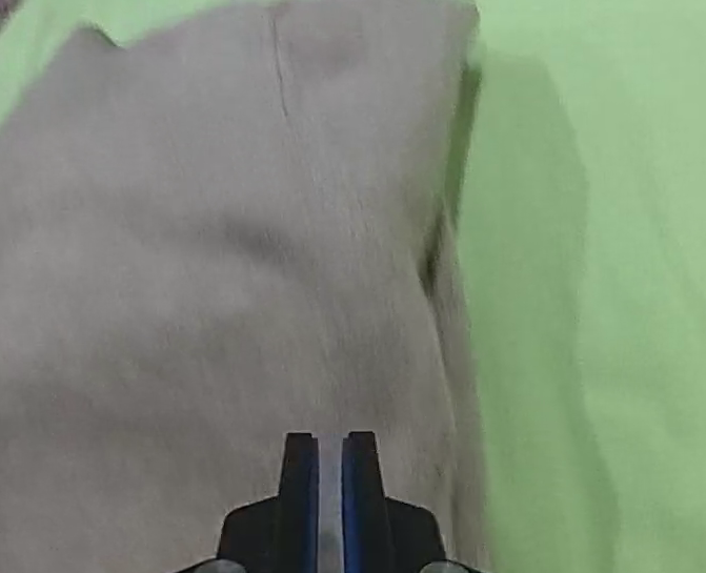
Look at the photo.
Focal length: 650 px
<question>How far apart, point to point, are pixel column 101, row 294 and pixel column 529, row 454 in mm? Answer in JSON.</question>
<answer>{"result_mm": 139}</answer>
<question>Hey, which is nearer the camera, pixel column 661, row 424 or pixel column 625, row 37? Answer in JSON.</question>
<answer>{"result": "pixel column 661, row 424"}</answer>
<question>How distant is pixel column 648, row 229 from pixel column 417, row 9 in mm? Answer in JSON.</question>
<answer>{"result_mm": 129}</answer>
